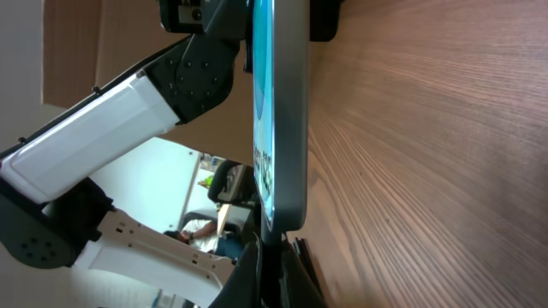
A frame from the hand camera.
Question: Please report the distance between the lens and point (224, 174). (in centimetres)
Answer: That's 172.3 centimetres.

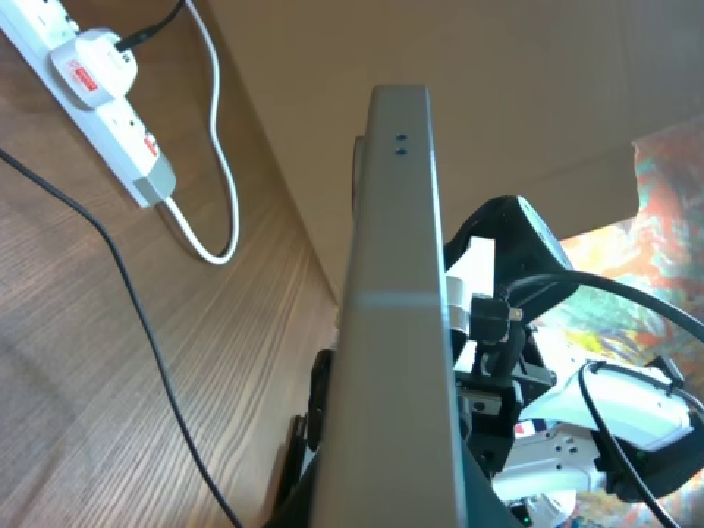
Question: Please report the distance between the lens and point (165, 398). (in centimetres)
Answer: That's 42.4 centimetres.

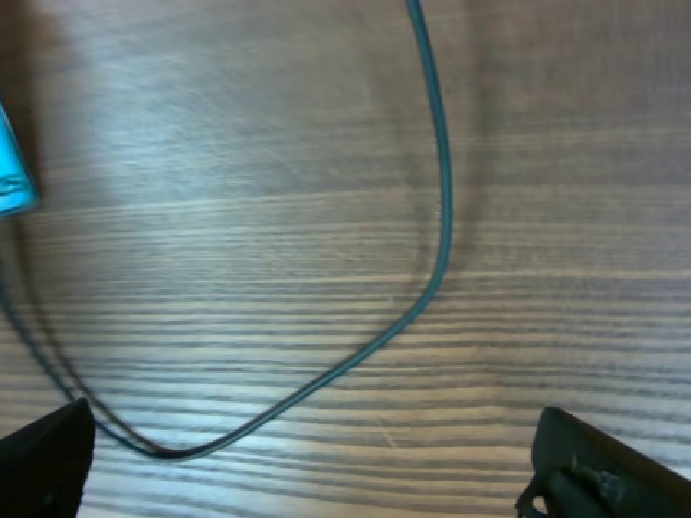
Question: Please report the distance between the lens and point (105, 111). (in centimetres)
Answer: That's 20.5 centimetres.

